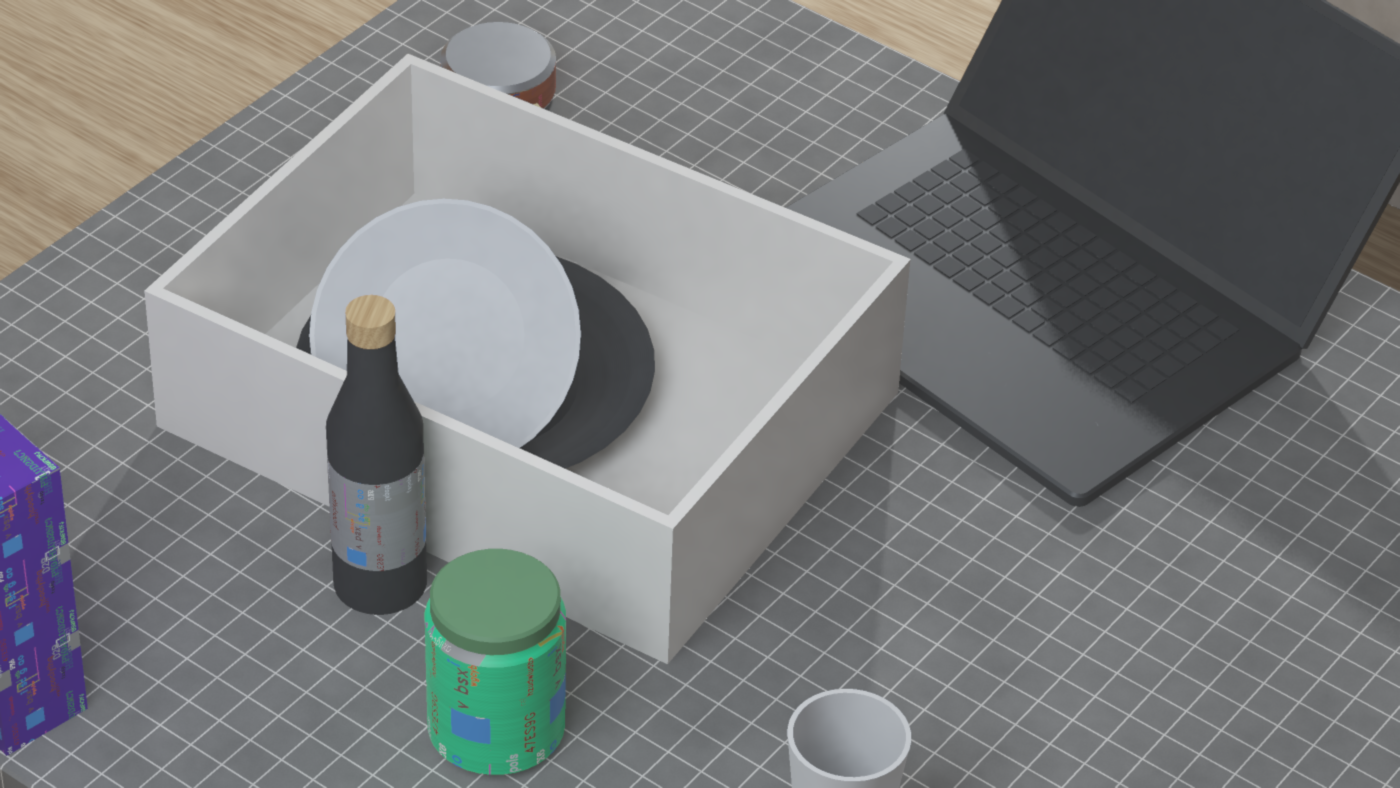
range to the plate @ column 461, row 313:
247 cm
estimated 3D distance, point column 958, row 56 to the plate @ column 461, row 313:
147 cm
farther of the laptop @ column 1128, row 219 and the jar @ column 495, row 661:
the laptop
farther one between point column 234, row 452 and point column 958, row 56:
point column 958, row 56
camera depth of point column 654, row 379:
255 cm
